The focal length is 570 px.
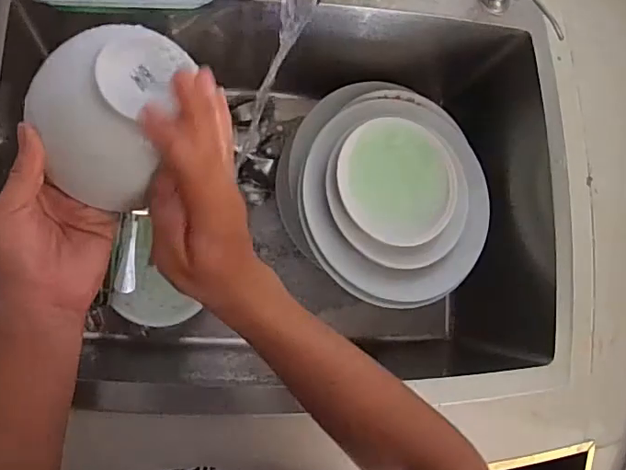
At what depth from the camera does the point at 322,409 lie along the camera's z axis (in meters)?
0.388

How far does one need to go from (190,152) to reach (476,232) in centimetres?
42.9

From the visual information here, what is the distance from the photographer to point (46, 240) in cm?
31.1

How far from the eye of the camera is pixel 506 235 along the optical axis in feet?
2.144

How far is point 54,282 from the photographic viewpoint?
30.5 cm

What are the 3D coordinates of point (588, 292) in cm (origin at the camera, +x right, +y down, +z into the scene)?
(30.5, 6.8, 56.4)

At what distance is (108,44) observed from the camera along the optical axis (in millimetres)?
292

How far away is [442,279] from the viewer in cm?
62.8

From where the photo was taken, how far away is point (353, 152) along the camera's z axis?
59.8 cm

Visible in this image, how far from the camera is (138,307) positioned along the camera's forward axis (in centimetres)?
61.3

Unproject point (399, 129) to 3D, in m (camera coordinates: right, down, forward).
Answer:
(0.098, -0.112, 0.614)

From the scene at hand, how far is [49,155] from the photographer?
1.003 ft

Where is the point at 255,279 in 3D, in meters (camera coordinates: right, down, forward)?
(-0.038, 0.029, 0.373)
